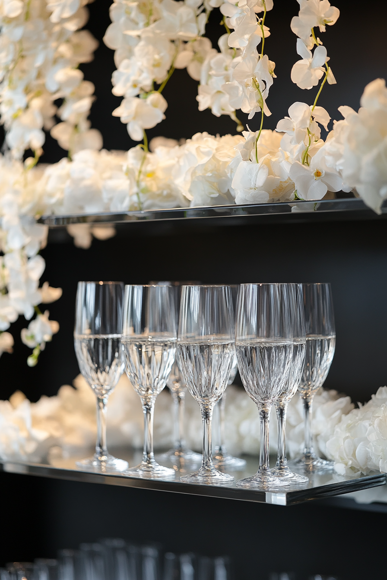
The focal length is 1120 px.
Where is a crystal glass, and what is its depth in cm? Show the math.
Pixel: (264, 362)
Edges: (263, 283), (264, 489)
Span in the image = √((264 − 263)² + (489 − 283)²) = 206 px
Actual span ≈ 20.6 cm
Depth = focal length × actual span / span in the image = 1120 × 20.6 / 206 = 112.0 cm
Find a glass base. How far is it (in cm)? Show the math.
Pixel: (103, 464)
Edges: (75, 463), (128, 464)
Span in the image = √((128 − 75)² + (464 − 463)²) = 53 px
Actual span ≈ 6.0 cm
Depth = focal length × actual span / span in the image = 1120 × 6.0 / 53 = 126.8 cm
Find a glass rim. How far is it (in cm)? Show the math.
Pixel: (208, 286)
Edges: (182, 286), (239, 285)
Span in the image = √((239 − 182)² + (286 − 285)²) = 57 px
Actual span ≈ 6.0 cm
Depth = focal length × actual span / span in the image = 1120 × 6.0 / 57 = 117.9 cm
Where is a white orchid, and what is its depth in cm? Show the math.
Pixel: (141, 114)
Edges: (122, 122), (166, 101)
Span in the image = √((166 − 122)² + (122 − 101)²) = 49 px
Actual span ≈ 5.8 cm
Depth = focal length × actual span / span in the image = 1120 × 5.8 / 49 = 132.6 cm
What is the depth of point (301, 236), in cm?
140.0
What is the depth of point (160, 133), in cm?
155.9
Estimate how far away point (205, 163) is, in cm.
122.4
